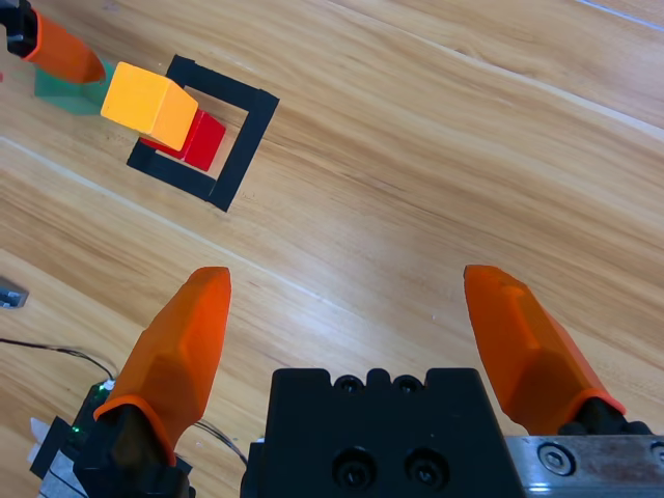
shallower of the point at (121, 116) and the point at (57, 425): the point at (121, 116)
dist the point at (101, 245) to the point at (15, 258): 0.087 metres
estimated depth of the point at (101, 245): 0.351 metres
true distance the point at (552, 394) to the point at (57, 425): 0.408 metres
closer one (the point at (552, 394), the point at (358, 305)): the point at (552, 394)
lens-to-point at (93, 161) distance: 0.353 metres
